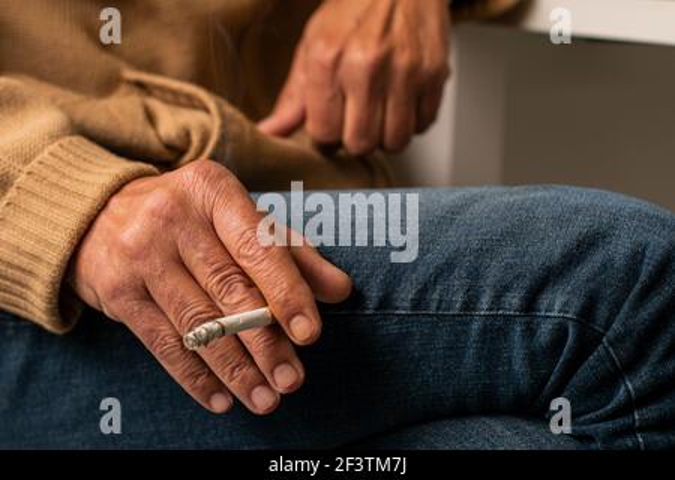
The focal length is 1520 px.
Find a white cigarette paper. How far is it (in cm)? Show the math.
Position in the image: (227, 327)
Edges: (183, 341), (270, 312)
Apparent size = sqrt((270 - 183)**2 + (341 - 312)**2) = 92 px
Actual size ~ 4.4 cm
Distance = focal length * actual size / apparent size = 1520 * 4.4 / 92 = 72.7 cm
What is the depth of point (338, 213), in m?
0.788
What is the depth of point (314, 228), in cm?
78.3
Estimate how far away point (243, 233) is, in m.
0.749
